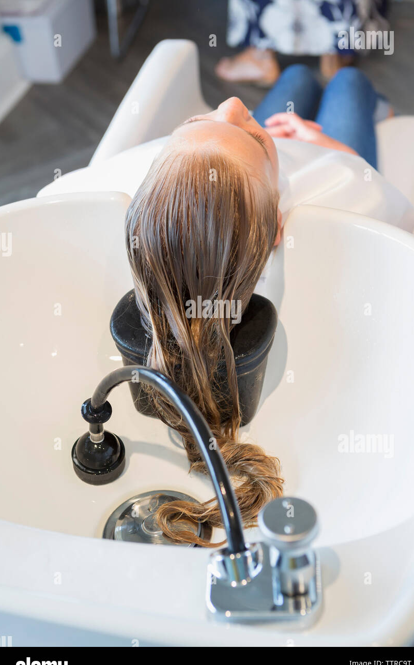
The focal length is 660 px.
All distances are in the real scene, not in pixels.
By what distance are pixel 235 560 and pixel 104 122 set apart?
85.8 inches

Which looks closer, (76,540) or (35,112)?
(76,540)

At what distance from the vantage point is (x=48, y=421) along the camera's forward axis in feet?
2.74

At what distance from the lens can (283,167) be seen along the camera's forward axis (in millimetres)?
1040

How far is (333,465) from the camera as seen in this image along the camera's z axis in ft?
2.56

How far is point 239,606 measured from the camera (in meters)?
0.48

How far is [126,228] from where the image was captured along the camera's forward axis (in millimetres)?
730

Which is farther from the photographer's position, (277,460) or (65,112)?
(65,112)

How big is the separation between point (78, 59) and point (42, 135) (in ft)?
1.94

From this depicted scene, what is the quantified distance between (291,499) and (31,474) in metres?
0.40

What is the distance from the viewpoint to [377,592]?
490 mm

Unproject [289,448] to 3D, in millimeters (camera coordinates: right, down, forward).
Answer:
(103, 145, 824)

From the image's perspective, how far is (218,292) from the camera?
0.72 m

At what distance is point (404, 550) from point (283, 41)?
230 cm

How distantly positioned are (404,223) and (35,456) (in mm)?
710

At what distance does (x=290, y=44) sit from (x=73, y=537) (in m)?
2.30

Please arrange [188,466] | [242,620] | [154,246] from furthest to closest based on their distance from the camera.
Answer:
[188,466]
[154,246]
[242,620]

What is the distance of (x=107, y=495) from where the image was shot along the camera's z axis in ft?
2.59

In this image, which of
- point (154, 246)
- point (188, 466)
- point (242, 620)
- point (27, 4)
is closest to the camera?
point (242, 620)

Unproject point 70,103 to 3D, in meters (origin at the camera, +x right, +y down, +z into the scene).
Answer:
(-0.52, -0.87, 2.52)

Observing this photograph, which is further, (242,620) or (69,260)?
(69,260)

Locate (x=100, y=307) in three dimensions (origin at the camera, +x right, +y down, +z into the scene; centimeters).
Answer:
(-15, -4, 92)

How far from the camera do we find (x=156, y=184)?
695mm
